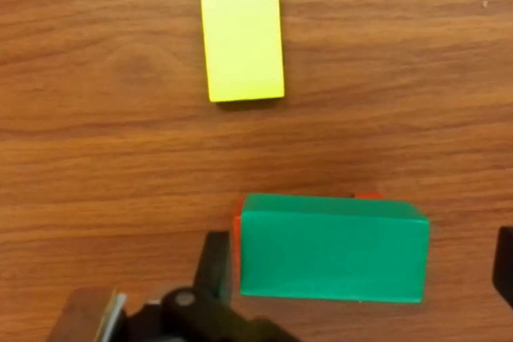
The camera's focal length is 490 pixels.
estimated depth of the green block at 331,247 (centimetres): 15.8
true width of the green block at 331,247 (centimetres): 3.4
